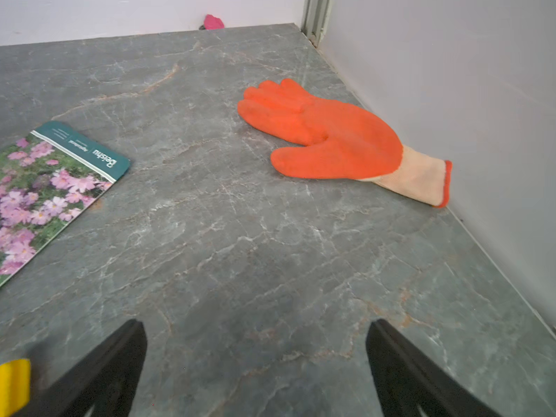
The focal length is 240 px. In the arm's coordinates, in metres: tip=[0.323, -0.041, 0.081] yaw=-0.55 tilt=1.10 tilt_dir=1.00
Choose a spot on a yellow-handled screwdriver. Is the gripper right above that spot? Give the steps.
Yellow-handled screwdriver: pixel (8, 386)
Spot straight below the gripper: (251, 354)
Offset right in the image ≈ -0.128 m
Offset up in the image ≈ -0.016 m
Image right, in the arm's axes = (cos(yaw), sin(yaw)) = (cos(-0.55), sin(-0.55)) = (0.853, -0.523)
Image up, in the arm's axes = (-sin(yaw), cos(yaw)) = (0.523, 0.853)
Move = offset right * image right + offset up * image up = -0.128 * (0.853, -0.523) + (-0.016) * (0.523, 0.853) = (-0.118, 0.053) m
Target = tip + move = (0.323, -0.041) + (-0.118, 0.053) = (0.205, 0.012) m
Length of the move = sqrt((-0.118)^2 + 0.053^2) = 0.129 m
Lined up (within 0.02 m)? 0.129 >= 0.02, so no
